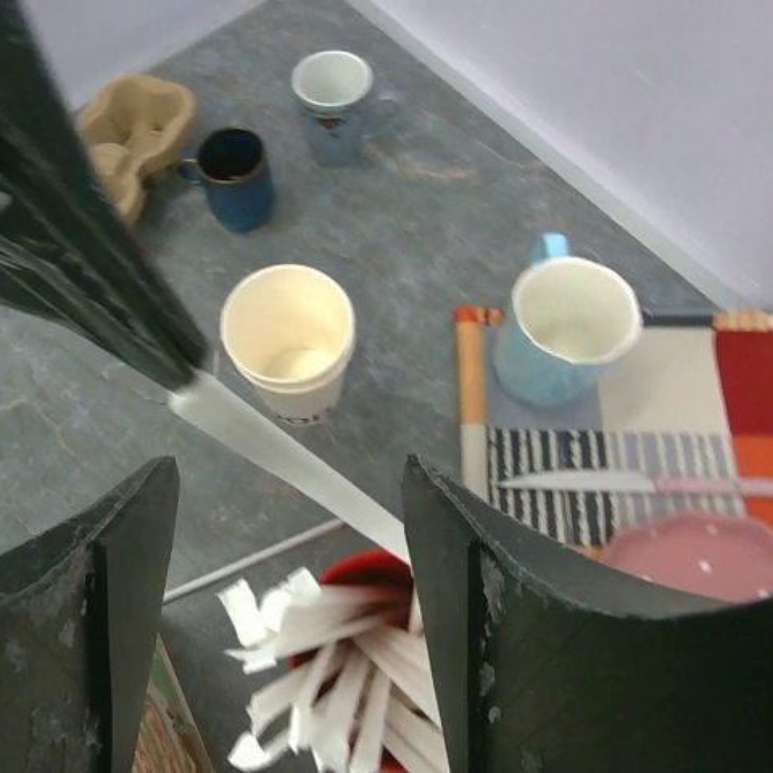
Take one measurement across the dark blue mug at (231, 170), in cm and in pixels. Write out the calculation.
Actual size ≈ 8.8 cm
Opposite edges: (207, 138), (267, 218)
Size in the image = √((267 - 207)² + (218 - 138)²) = 100 px
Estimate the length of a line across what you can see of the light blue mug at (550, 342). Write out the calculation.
Actual size ≈ 11.9 cm
Opposite edges: (512, 397), (604, 267)
Size in the image = √((604 - 512)² + (397 - 267)²) = 159 px
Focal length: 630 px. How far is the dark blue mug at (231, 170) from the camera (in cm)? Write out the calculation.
Distance from the camera = focal length · actual size / size in the image = 630 · 8.8 / 100 = 55.4 cm
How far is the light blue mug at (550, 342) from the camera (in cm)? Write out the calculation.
Distance from the camera = focal length · actual size / size in the image = 630 · 11.9 / 159 = 47.2 cm
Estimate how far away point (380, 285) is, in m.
0.57
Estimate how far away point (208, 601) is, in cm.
47.9
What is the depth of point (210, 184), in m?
0.54
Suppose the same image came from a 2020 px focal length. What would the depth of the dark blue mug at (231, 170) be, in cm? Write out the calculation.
Distance from the camera = focal length · actual size / size in the image = 2020 · 8.8 / 100 = 177.8 cm
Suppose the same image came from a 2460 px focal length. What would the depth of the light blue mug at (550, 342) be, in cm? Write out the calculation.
Distance from the camera = focal length · actual size / size in the image = 2460 · 11.9 / 159 = 184.1 cm
